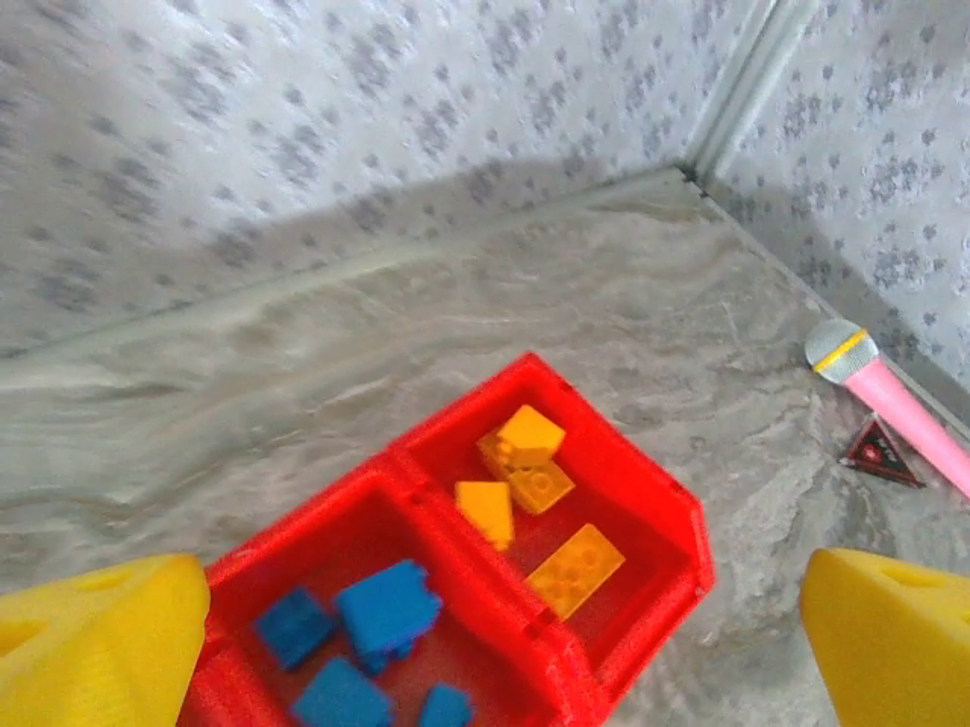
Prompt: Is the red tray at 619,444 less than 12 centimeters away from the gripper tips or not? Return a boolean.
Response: False

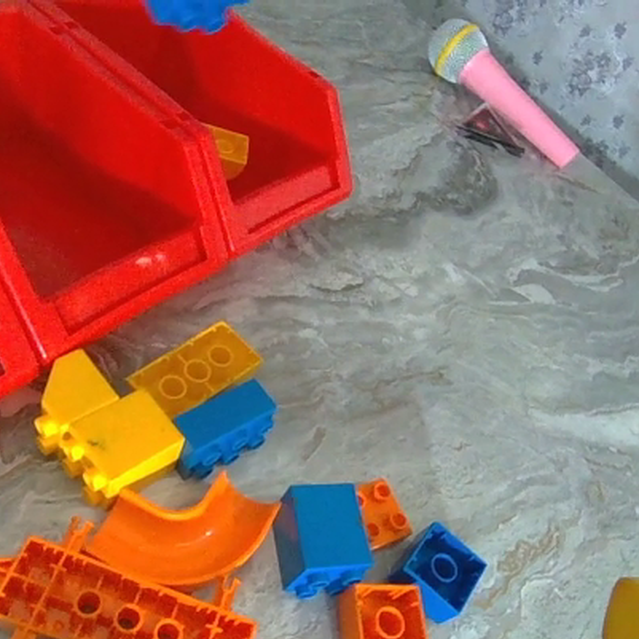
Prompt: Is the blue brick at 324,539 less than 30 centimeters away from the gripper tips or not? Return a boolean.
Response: True

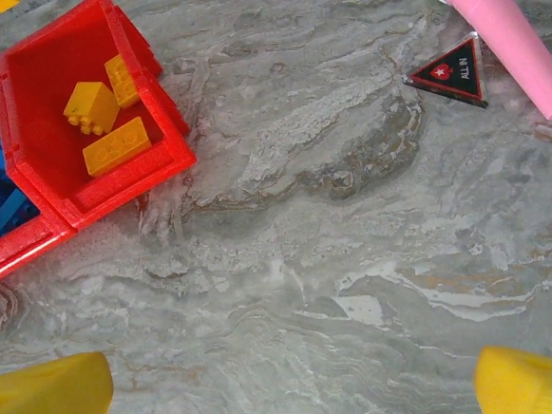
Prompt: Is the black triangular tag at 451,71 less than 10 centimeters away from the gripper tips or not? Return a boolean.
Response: False

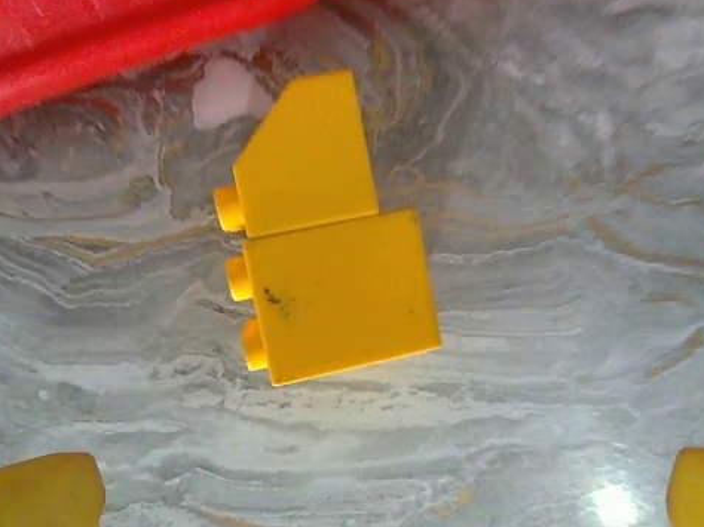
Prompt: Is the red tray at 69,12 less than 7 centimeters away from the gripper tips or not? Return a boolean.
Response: False

